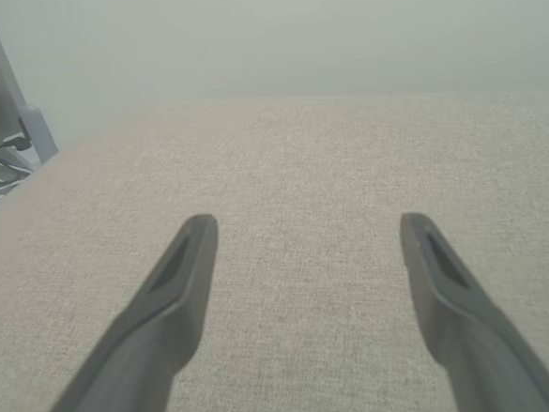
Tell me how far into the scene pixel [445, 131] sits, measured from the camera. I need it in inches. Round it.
14 in
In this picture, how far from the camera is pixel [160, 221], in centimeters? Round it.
31 cm
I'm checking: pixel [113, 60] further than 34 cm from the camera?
yep
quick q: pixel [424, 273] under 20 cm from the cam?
yep
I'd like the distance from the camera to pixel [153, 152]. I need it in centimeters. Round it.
40 cm
